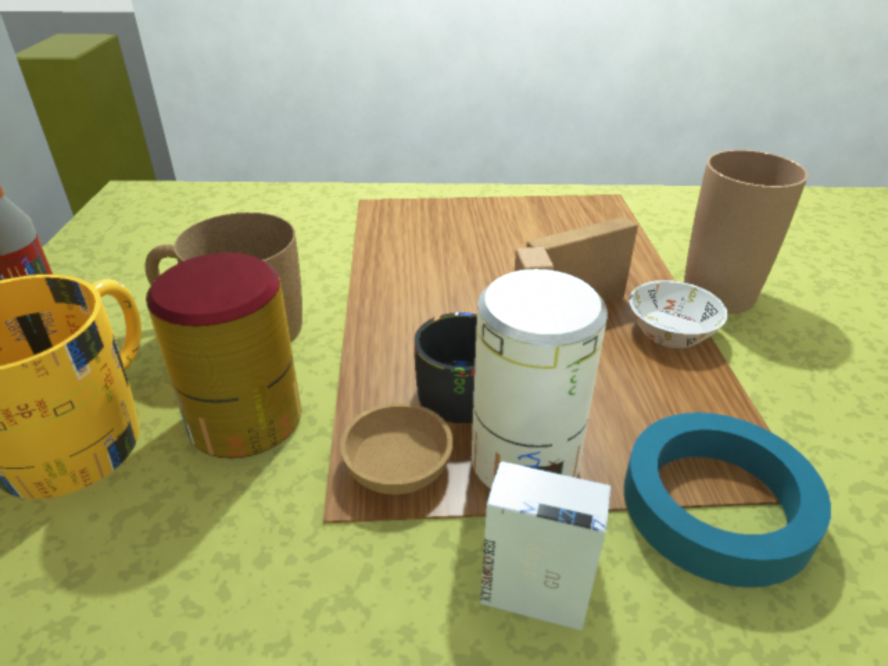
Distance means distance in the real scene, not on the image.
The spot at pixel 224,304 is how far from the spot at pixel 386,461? 5.3 inches
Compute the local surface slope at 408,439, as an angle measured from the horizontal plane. 0°
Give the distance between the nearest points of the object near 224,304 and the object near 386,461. 1.6 inches
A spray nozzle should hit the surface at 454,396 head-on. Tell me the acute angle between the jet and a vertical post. 88°
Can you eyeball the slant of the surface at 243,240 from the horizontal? 89°
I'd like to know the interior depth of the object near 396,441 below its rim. 0.6 inches
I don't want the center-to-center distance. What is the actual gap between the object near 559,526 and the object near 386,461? 2.1 inches
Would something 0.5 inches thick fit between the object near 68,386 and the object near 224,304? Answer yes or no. Yes
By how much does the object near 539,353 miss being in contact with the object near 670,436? 1.1 inches
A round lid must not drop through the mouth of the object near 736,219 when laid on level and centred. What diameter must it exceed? 2.7 inches
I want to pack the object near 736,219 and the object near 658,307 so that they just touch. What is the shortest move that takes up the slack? 0.4 inches
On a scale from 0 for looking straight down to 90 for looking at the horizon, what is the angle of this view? 54°
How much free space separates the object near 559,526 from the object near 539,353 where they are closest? 1.5 inches
